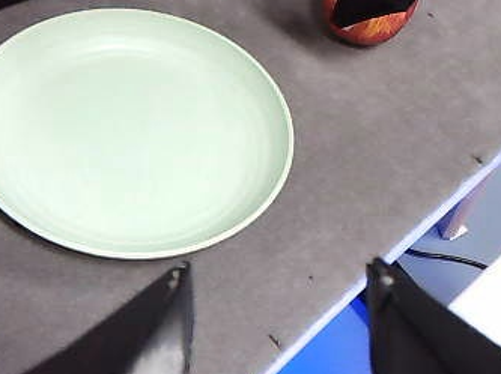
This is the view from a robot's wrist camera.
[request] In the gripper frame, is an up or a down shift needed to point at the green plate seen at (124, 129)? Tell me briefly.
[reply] You'd move down.
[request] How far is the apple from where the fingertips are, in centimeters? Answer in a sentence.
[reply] Measured at the fingertips, my distance to the apple is 42.4 centimeters.
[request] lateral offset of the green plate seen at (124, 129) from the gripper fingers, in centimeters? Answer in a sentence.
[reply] The side offset from the fingertips to the green plate works out to 10.1 centimeters to the left.
